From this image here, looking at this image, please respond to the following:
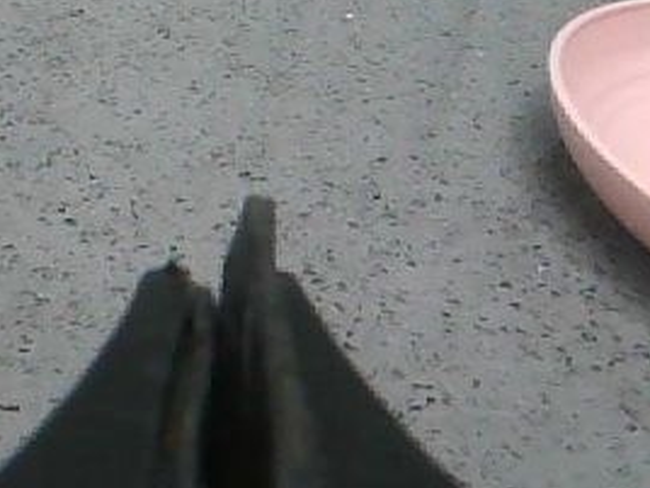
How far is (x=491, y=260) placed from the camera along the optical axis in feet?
0.936

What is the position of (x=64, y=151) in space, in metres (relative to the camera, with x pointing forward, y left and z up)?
(0.287, 0.064, 0.022)

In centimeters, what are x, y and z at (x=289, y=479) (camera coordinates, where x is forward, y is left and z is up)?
(8.4, 0.3, -1.6)

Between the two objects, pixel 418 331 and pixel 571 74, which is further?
pixel 571 74

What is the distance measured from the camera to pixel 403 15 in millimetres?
406

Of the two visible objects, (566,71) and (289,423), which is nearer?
(289,423)

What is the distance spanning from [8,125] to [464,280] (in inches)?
4.64

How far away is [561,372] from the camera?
0.255 meters

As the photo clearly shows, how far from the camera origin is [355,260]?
0.273 m

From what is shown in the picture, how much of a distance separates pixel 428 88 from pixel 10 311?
0.166 metres

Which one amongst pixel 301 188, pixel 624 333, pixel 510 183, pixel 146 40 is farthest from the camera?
pixel 146 40

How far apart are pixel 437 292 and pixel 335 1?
16.5 centimetres

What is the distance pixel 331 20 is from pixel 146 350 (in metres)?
0.300

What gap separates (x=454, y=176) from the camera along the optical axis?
31.5 cm

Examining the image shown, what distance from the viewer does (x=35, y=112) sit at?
0.300 meters

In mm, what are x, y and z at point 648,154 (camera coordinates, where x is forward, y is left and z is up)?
(338, -89, 25)

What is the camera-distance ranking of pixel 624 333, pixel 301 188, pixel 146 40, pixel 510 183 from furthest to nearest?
pixel 146 40 > pixel 510 183 > pixel 301 188 > pixel 624 333

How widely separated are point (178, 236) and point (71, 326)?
41 mm

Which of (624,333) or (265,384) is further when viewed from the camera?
(624,333)

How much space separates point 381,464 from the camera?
86 millimetres

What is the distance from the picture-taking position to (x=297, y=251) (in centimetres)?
27.2

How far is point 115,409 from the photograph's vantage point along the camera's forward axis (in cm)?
9.0

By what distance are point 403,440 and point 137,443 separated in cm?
2.0
